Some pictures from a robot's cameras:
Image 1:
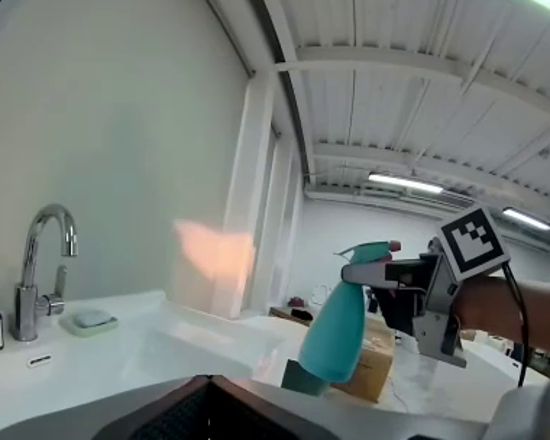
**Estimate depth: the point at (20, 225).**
0.304 meters.

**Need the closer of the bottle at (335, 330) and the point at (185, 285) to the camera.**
The bottle at (335, 330).

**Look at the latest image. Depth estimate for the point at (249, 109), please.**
1.849 meters.

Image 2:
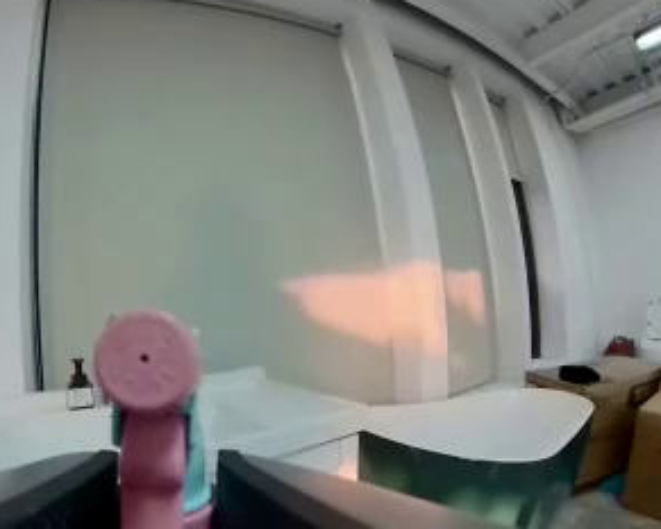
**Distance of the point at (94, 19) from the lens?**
1.113 meters.

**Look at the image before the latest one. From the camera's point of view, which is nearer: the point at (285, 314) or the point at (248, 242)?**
The point at (248, 242).

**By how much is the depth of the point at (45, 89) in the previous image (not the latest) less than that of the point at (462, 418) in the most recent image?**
0.928 meters.

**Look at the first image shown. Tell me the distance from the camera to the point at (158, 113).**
0.826 meters.

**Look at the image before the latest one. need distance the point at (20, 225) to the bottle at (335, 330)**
0.705 meters.

